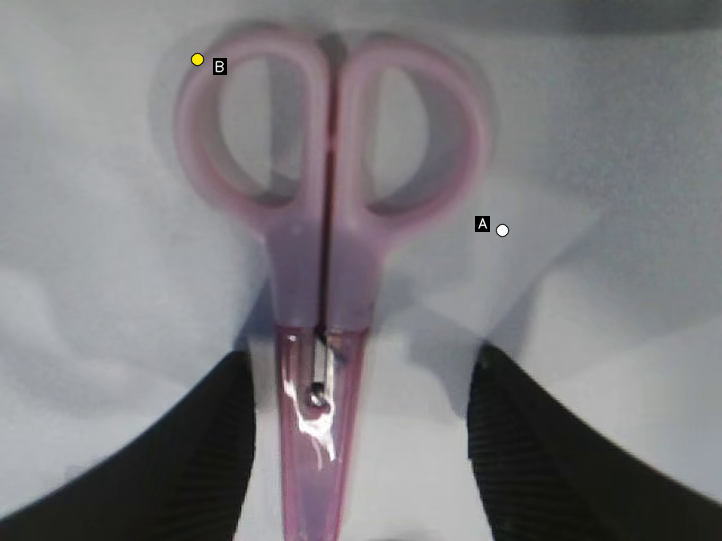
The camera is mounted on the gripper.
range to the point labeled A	10.4 cm.
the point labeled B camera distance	9.1 cm.
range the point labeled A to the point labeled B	6.1 cm.
